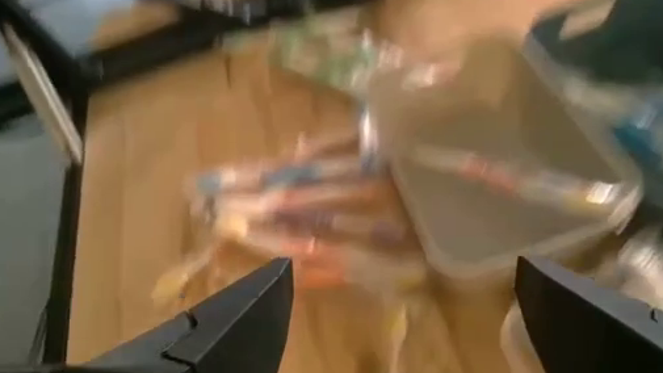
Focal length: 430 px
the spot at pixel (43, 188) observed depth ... 509mm
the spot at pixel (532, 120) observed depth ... 355mm
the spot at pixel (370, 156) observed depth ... 388mm
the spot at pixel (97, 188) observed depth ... 484mm
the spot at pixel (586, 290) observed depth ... 78mm
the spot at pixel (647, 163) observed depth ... 323mm
